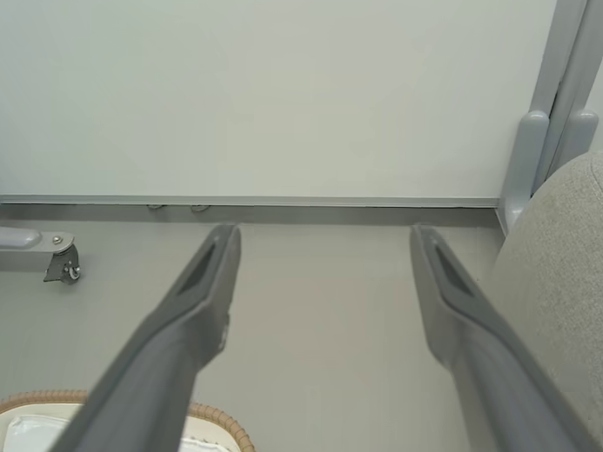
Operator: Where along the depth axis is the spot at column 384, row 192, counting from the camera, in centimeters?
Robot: 71.0cm.
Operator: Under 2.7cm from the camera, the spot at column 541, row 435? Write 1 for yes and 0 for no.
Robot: 0
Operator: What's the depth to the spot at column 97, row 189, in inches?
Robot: 30.5in.
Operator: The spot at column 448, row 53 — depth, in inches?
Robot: 21.7in.
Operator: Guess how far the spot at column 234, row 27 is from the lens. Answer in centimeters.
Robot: 55.8cm.
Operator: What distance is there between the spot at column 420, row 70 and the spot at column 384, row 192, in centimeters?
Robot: 21.2cm.
